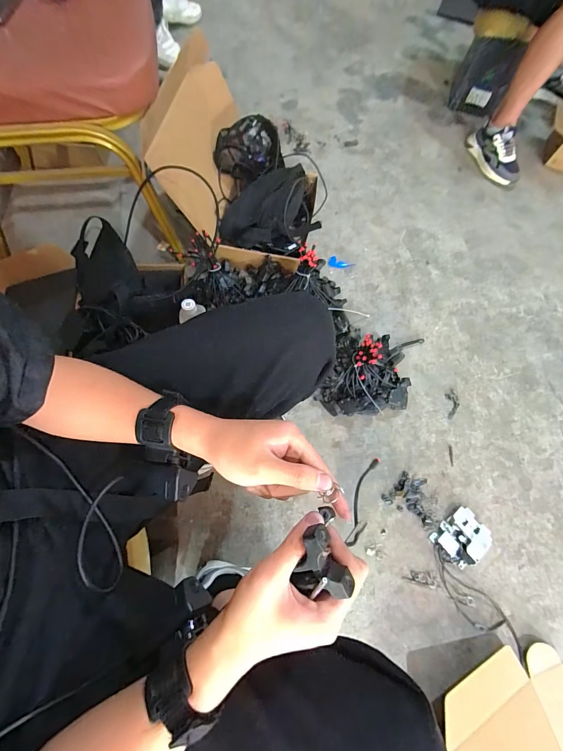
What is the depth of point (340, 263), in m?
1.03
